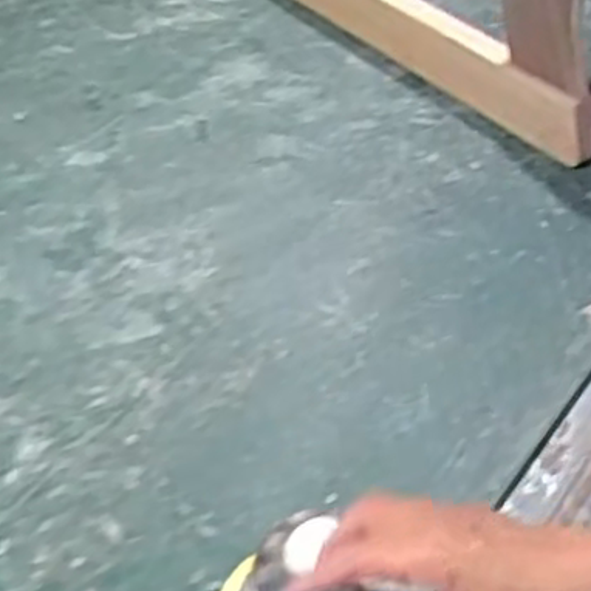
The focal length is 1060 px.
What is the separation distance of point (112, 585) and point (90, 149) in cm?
41.7

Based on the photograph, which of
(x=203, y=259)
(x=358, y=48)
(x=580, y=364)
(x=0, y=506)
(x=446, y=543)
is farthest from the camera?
(x=358, y=48)

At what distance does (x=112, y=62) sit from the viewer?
1016 millimetres

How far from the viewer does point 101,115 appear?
3.167 ft

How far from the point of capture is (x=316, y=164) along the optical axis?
929 mm

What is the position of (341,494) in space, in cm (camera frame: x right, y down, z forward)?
(3.1, 13.1, 71.1)

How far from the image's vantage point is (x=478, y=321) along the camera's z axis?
31.76 inches

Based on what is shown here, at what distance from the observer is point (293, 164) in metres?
0.928

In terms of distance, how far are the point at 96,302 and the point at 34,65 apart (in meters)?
0.313

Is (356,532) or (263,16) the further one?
(263,16)

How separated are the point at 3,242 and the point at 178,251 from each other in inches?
5.44

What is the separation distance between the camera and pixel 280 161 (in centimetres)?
93.0

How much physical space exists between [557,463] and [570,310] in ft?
0.463

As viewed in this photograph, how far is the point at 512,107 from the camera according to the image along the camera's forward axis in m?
0.942

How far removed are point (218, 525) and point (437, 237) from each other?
0.312 meters

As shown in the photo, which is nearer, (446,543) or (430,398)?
(446,543)

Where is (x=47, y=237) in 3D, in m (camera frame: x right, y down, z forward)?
(-0.198, -0.047, 0.862)

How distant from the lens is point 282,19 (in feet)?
3.523

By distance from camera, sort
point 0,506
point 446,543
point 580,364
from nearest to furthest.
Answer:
1. point 446,543
2. point 0,506
3. point 580,364

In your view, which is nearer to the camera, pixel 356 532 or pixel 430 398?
pixel 356 532

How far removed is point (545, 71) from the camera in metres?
0.889

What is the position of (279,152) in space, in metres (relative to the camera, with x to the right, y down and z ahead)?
(-0.014, -0.127, 0.941)

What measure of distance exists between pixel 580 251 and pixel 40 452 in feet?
1.472
